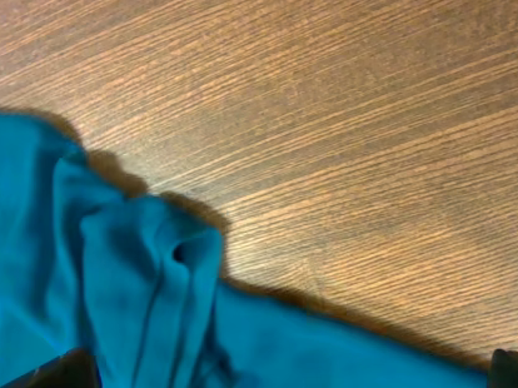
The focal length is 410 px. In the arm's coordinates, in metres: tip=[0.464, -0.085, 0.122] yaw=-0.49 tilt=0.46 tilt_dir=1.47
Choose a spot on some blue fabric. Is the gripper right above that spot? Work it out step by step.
Blue fabric: at (54, 268)
Where the gripper would land: (348, 281)
Error right in the image ≈ -0.193 m
Error up in the image ≈ 0.001 m
Image right, in the arm's axes = (cos(yaw), sin(yaw)) = (cos(-0.49), sin(-0.49)) = (0.882, -0.471)
Image up, in the arm's axes = (-sin(yaw), cos(yaw)) = (0.471, 0.882)
Move = error right × image right + error up × image up = -0.193 × (0.882, -0.471) + 0.001 × (0.471, 0.882) = (-0.170, 0.092) m
Goal = tip + move = (0.464, -0.085) + (-0.170, 0.092) = (0.294, 0.007) m
Distance to move = √((-0.170)² + 0.092²) = 0.193 m
Lined up (within 0.02 m)? 0.193 ≥ 0.02, so no
